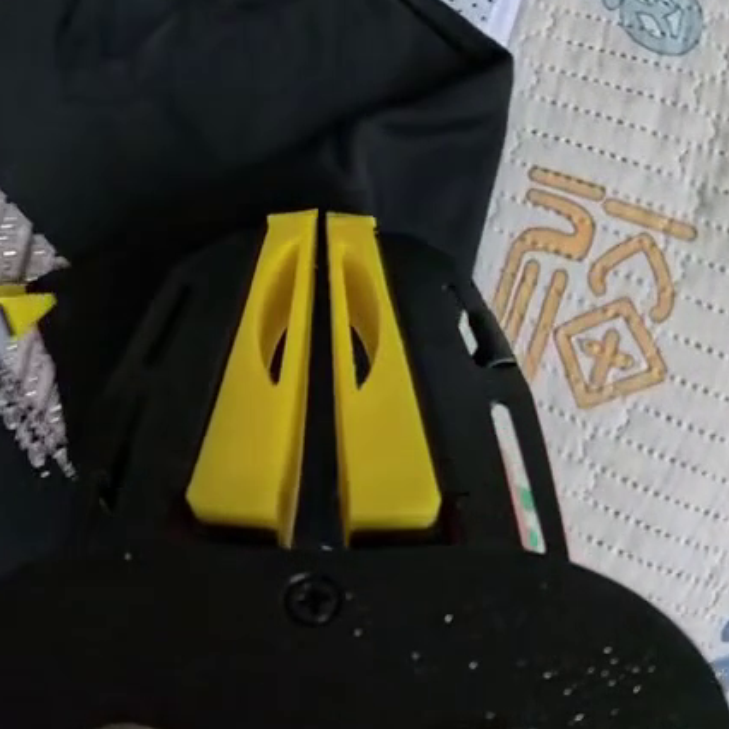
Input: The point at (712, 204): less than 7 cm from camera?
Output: No
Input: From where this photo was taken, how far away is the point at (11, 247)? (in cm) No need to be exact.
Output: Roughly 28 cm
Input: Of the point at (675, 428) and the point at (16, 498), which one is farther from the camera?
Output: The point at (16, 498)
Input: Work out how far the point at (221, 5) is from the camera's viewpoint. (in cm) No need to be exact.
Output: Roughly 18 cm
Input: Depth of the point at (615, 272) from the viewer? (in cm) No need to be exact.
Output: Roughly 16 cm
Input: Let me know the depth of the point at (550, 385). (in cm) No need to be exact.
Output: Roughly 17 cm
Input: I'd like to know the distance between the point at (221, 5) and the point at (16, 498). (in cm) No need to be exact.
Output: Roughly 37 cm
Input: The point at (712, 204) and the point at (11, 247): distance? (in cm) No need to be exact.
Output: Roughly 40 cm
